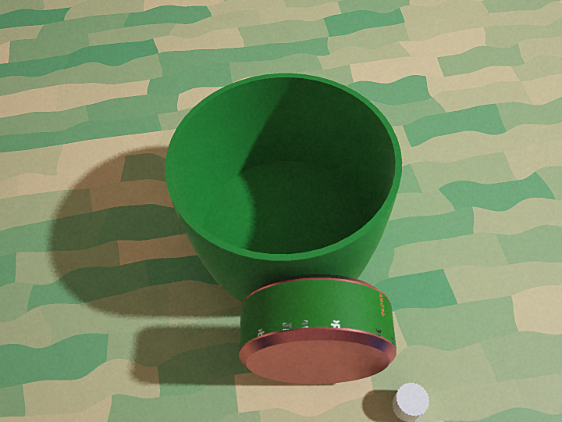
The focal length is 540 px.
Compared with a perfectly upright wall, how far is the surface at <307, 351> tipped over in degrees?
About 0 deg.
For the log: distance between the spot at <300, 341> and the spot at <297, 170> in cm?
About 17 cm.
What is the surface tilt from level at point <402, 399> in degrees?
About 0 deg.
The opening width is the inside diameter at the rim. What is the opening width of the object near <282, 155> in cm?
About 13 cm.
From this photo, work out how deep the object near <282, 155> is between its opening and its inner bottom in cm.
About 8 cm.
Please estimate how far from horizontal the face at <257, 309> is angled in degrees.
About 46 deg.
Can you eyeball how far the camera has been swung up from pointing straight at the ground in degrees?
About 33 deg.
